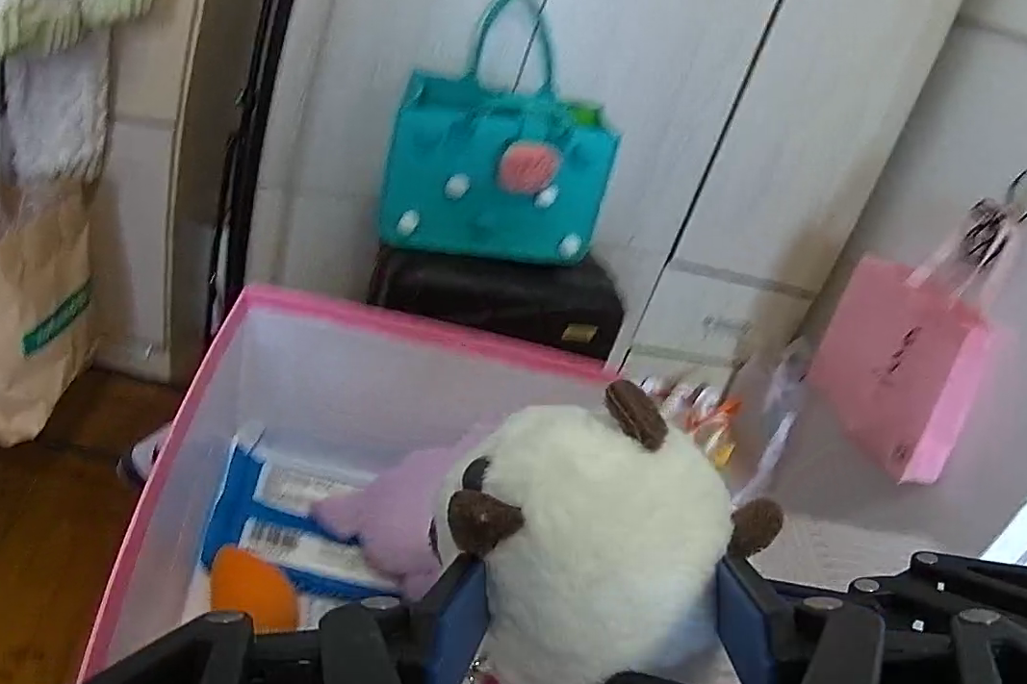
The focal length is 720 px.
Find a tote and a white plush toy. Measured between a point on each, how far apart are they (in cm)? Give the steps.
Tote: at (487, 173), depth ≈ 84.6 cm
White plush toy: at (600, 525), depth ≈ 14.3 cm
Difference in the image plane ≈ 33.8 cm
Depth difference = 84.6 - 14.3 = 70.3 cm
Distance = √(difference in the image plane² + depth difference²) = √(33.8² + 70.3²) = 78.0 cm
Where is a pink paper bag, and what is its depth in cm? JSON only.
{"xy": [899, 365], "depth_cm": 101.0}
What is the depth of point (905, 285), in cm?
101.9
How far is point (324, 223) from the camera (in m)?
1.003
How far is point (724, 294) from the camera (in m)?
1.279
